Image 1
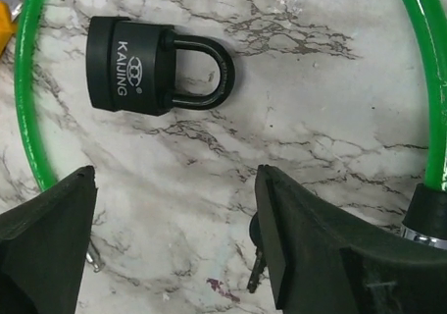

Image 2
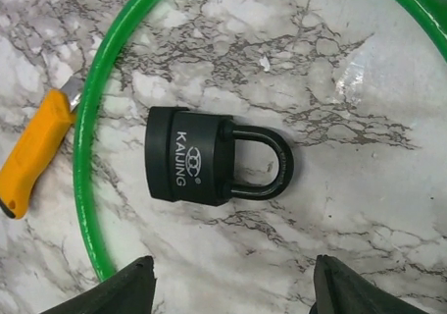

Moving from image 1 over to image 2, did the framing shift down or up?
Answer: Up
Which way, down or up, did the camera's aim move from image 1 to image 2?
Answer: Up
